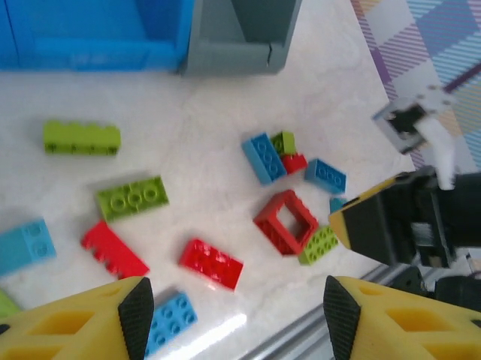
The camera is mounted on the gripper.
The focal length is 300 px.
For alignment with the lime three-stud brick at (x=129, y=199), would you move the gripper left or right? left
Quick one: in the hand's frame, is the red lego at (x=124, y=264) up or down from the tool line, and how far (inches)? down 4.2in
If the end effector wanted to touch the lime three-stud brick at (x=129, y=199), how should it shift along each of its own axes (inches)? left 4.1in; down 2.7in; forward 7.1in
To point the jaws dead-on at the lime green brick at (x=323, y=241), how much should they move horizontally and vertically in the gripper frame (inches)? right 4.7in; down 7.0in
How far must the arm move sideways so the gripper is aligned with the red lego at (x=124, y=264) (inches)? left 3.9in
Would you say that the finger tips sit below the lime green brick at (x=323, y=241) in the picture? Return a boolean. true
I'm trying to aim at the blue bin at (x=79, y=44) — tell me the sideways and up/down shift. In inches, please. left 5.5in; up 2.7in
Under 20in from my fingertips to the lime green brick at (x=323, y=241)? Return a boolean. true
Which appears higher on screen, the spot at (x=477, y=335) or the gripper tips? the gripper tips
